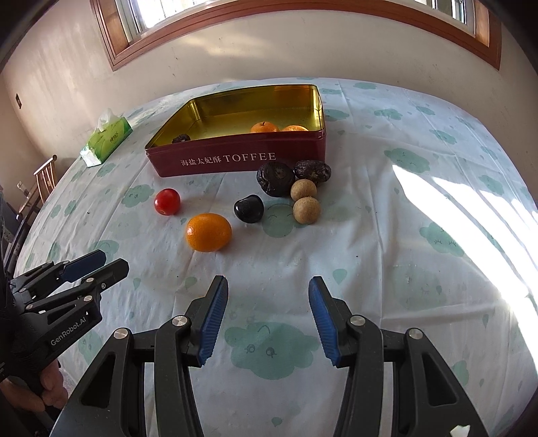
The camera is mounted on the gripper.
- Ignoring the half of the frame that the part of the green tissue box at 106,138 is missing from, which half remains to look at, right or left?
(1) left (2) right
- 1
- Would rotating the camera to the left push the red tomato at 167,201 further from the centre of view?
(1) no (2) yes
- 1
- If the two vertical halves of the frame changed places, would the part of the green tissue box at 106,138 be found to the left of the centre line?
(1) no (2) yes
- 1
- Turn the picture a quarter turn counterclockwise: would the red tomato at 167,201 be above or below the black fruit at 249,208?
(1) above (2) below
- 2
